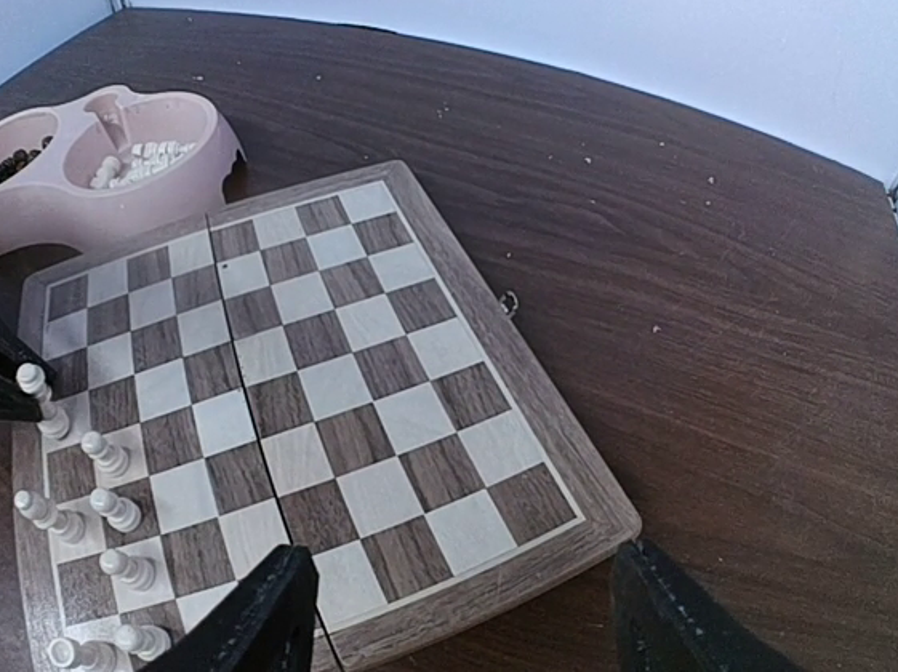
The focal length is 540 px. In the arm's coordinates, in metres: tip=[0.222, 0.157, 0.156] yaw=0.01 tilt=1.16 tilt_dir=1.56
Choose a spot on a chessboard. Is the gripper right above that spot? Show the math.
Chessboard: pixel (311, 376)
Spot straight below the gripper: (453, 635)
Gap right in the picture ≈ -0.071 m
Gap up in the picture ≈ 0.121 m
Picture right, in the arm's axes = (cos(yaw), sin(yaw)) = (cos(0.01), sin(0.01)) = (1.000, 0.010)
Picture up, in the arm's axes = (-sin(yaw), cos(yaw)) = (-0.010, 1.000)
Move = gap right * picture right + gap up * picture up = -0.071 * (1.000, 0.010) + 0.121 * (-0.010, 1.000) = (-0.072, 0.120) m
New position = tip + move = (0.222, 0.157) + (-0.072, 0.120) = (0.150, 0.277) m
Length of the move = sqrt((-0.072)^2 + 0.120^2) = 0.140 m
Lined up (within 0.02 m)? 0.140 >= 0.02, so no
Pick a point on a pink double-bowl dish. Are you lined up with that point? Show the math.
Pink double-bowl dish: pixel (48, 204)
Spot straight below the gripper: (453, 635)
Gap right in the picture ≈ -0.304 m
Gap up in the picture ≈ 0.241 m
Picture right, in the arm's axes = (cos(yaw), sin(yaw)) = (cos(0.01), sin(0.01)) = (1.000, 0.010)
Picture up, in the arm's axes = (-sin(yaw), cos(yaw)) = (-0.010, 1.000)
Move = gap right * picture right + gap up * picture up = -0.304 * (1.000, 0.010) + 0.241 * (-0.010, 1.000) = (-0.306, 0.238) m
New position = tip + move = (0.222, 0.157) + (-0.306, 0.238) = (-0.084, 0.395) m
Length of the move = sqrt((-0.306)^2 + 0.238^2) = 0.388 m
Lined up (within 0.02 m)? 0.388 >= 0.02, so no
